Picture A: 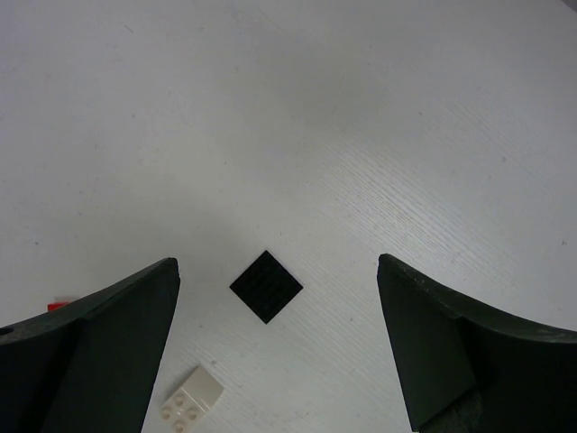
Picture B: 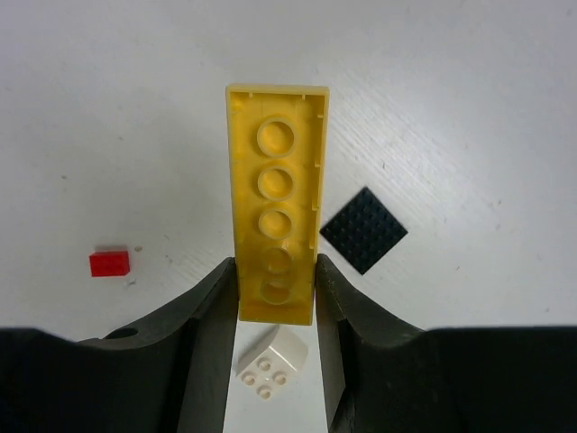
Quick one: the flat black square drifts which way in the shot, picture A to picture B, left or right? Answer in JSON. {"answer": "right"}
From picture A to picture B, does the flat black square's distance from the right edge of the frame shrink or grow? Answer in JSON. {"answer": "shrink"}
